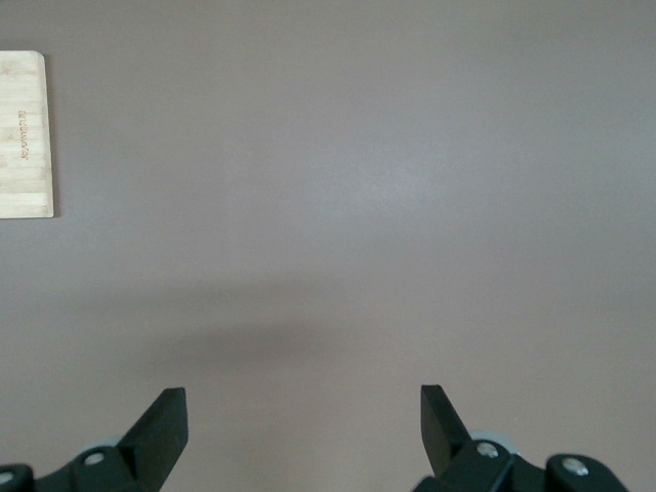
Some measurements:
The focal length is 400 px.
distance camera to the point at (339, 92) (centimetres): 59.3
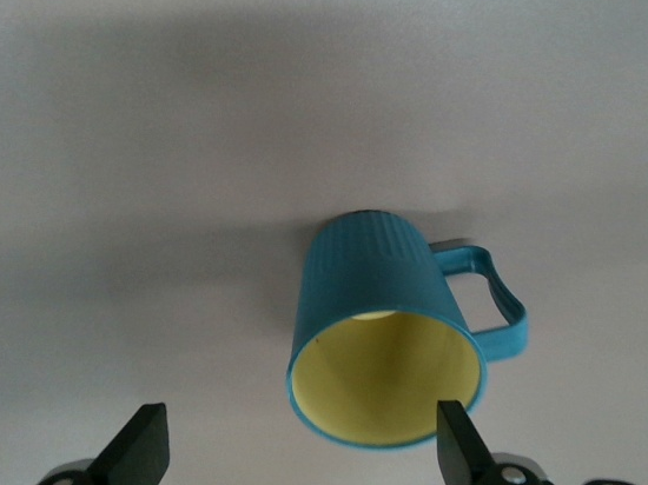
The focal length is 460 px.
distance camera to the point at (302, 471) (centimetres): 35.4
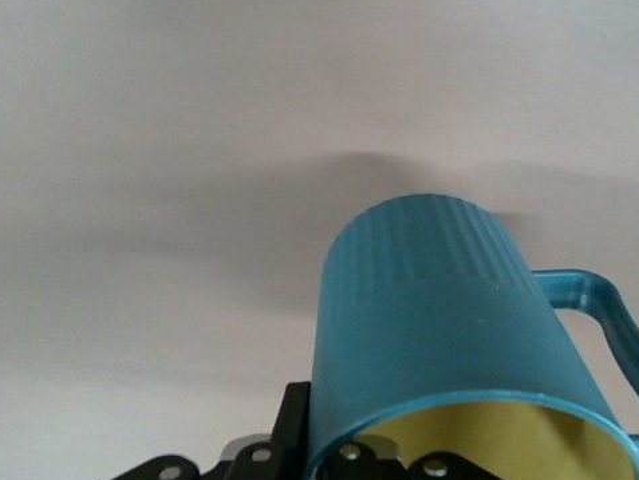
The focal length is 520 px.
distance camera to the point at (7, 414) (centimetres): 37.3
